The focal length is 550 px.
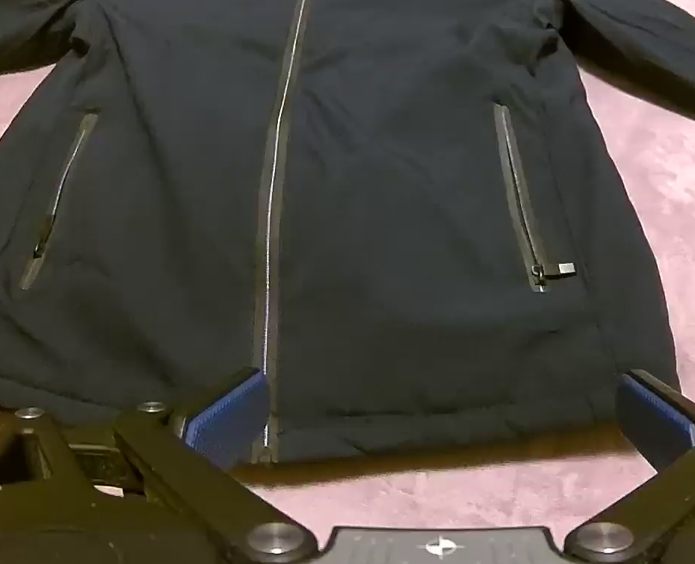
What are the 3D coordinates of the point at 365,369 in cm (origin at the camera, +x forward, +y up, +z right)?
(31.4, -5.0, 1.0)

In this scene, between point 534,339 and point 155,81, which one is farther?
point 155,81

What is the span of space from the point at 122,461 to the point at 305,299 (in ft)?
0.823

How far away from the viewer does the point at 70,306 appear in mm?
331

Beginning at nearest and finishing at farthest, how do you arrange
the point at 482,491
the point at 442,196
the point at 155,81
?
1. the point at 482,491
2. the point at 442,196
3. the point at 155,81

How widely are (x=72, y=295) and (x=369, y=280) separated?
196mm

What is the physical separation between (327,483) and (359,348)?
82 mm

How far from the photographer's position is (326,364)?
31.9 centimetres

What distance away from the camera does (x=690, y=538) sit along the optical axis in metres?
0.049

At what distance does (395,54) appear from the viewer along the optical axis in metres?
0.442

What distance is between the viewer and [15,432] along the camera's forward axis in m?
0.079

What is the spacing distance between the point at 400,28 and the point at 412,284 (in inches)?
10.62

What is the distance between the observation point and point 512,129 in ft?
1.294

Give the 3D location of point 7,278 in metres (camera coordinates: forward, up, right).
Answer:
(0.336, -0.002, -0.240)

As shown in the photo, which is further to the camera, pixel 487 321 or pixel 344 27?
pixel 344 27

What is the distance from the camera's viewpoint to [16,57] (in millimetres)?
490

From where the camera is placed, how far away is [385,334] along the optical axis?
31.7 centimetres

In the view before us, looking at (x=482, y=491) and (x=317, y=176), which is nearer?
(x=482, y=491)

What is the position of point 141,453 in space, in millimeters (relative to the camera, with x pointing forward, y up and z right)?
(78, -26, -32)

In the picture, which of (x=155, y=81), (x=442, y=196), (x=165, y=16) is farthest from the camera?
(x=165, y=16)

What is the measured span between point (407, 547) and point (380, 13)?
0.514m

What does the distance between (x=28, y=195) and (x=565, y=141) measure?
41.7 centimetres

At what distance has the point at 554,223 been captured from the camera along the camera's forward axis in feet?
1.160
